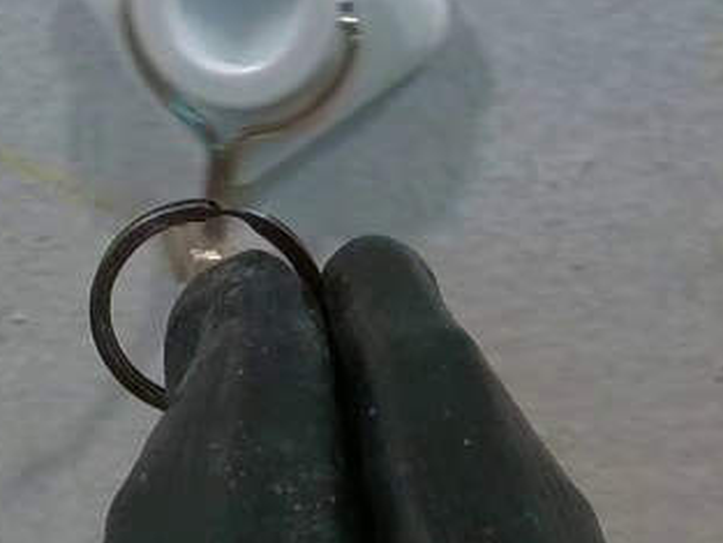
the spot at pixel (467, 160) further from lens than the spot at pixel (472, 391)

yes

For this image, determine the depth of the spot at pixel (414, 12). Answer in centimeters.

11.8

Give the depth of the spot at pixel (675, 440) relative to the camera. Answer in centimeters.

13.1

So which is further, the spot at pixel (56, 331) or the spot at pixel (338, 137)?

spot at pixel (56, 331)

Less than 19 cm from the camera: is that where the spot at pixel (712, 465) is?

yes

